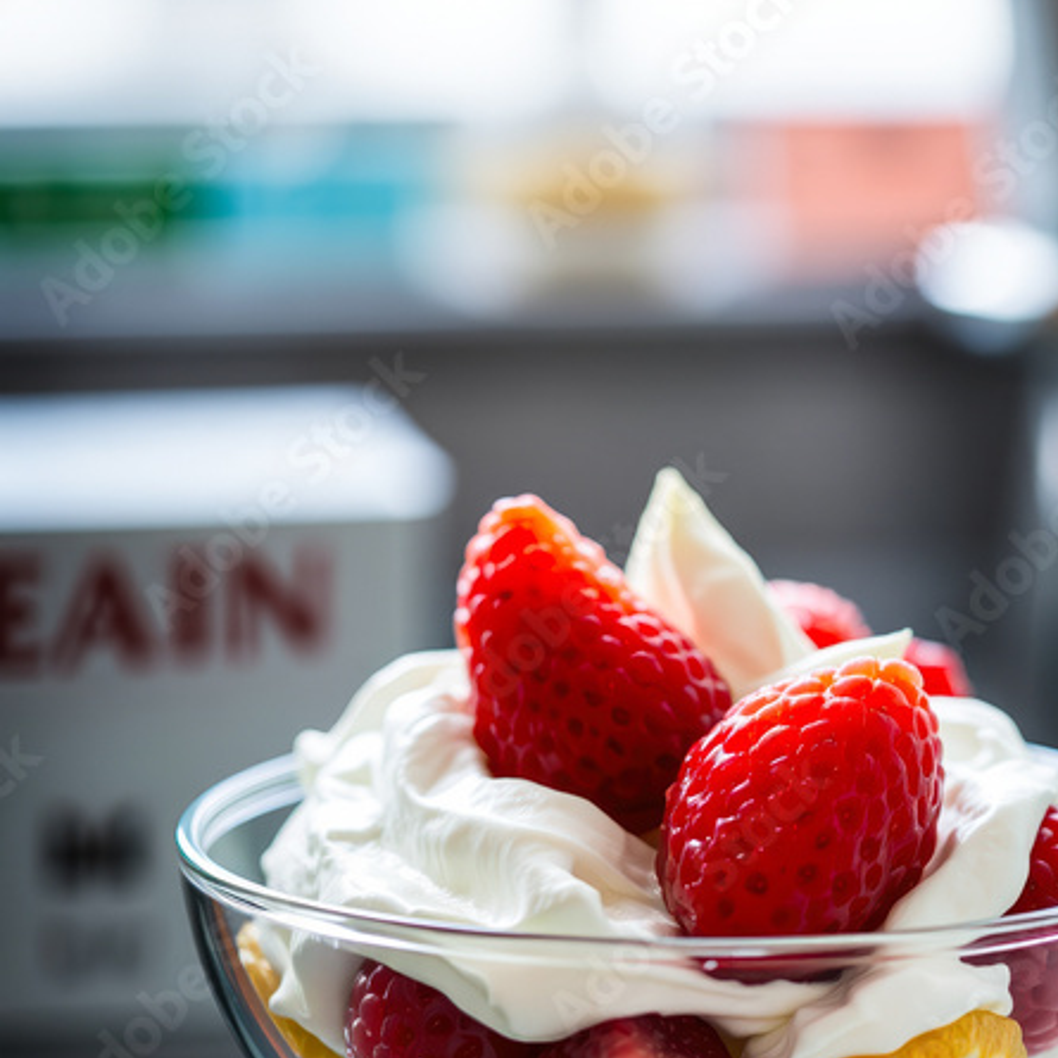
Does the whipped cream surpass 36 millimetres in width? (Y/N)
Answer: Y
Can you estimate how long the strawberry @ x=576, y=666 is? Use mm. No need to be exact. Leave out the unit.
Answer: 41
How wide do my fingers need to spread to hold the strawberry @ x=576, y=666? Use mm. No need to be exact. Leave out the unit.
Answer: 26
Judging from the image, how far is the whipped cream @ x=600, y=876 from the glass rim @ x=847, y=947? Use mm. No need to be exact. Leave out the unit.
Answer: 49
How far from the camera would you say the glass rim is? Use mm. No need to be exact. Leave out the unit.
Answer: 407
